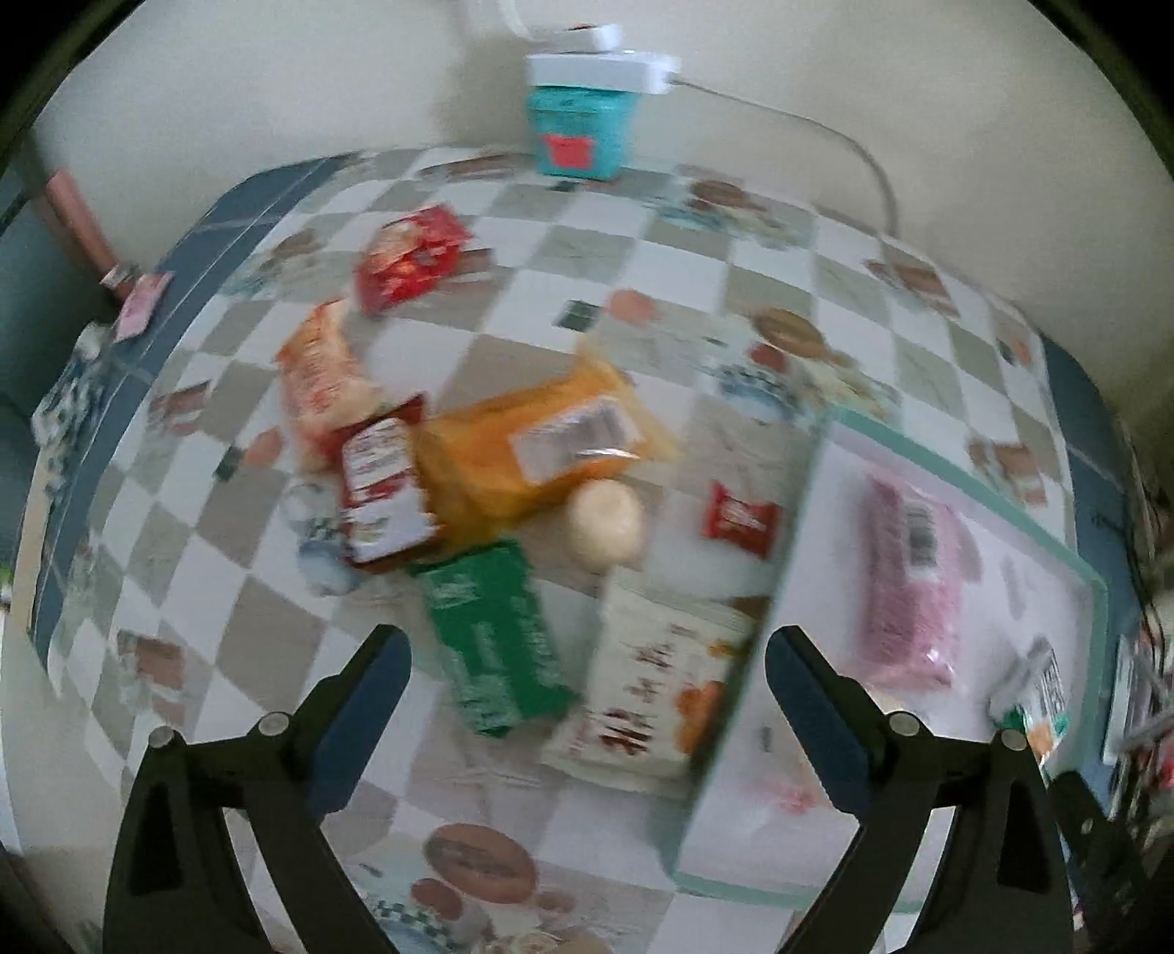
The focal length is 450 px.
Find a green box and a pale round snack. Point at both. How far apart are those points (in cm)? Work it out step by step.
Green box: at (492, 635), depth ~ 16.6 cm
Pale round snack: at (606, 522), depth ~ 17.3 cm
Gap in the image plane ~ 6.2 cm
Depth gap = 17.3 - 16.6 = 0.7 cm
Total distance = sqrt(gap in the image plane**2 + depth gap**2) = sqrt(6.2**2 + 0.7**2) = 6.2 cm
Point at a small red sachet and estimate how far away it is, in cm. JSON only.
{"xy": [742, 514], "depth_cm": 19.2}
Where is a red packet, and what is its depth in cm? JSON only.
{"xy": [412, 257], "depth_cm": 25.1}
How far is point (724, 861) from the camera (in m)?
0.147
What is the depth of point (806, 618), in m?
0.187
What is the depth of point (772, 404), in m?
0.232
